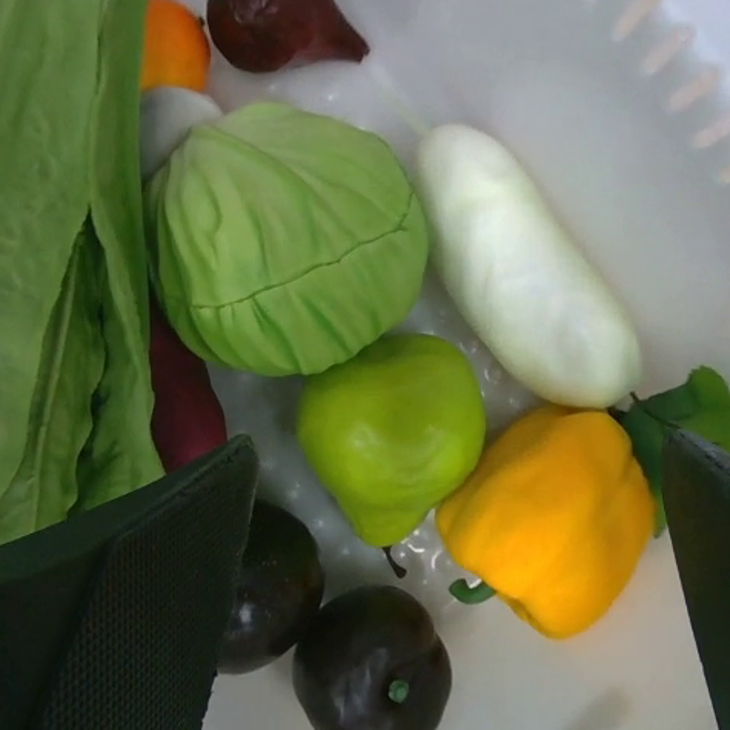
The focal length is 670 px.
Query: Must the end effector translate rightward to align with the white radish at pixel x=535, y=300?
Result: Yes
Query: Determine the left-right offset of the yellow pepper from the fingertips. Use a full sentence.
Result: To be in line with the yellow pepper, the fingertips should slide 29 millimetres to the right.
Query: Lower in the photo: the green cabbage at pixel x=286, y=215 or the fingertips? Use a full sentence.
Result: In the photo, the fingertips appear lower than the green cabbage at pixel x=286, y=215.
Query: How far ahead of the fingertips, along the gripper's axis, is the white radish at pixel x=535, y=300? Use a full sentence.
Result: The axial distance from the jaws to the white radish at pixel x=535, y=300 is 95 millimetres.
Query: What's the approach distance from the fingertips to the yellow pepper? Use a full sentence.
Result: In the pointing direction, the distance still to close between the jaws and the yellow pepper is 27 millimetres.
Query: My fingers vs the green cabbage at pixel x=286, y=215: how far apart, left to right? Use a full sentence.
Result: Seen from the wrist camera, the green cabbage at pixel x=286, y=215 is offset from the fingertips by 52 millimetres to the left.
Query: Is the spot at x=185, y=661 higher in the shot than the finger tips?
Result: No.
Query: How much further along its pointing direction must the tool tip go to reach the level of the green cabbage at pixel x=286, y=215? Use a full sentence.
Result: Counting only the direction the gripper points, the green cabbage at pixel x=286, y=215 is ahead of the jaw tips by 77 millimetres.
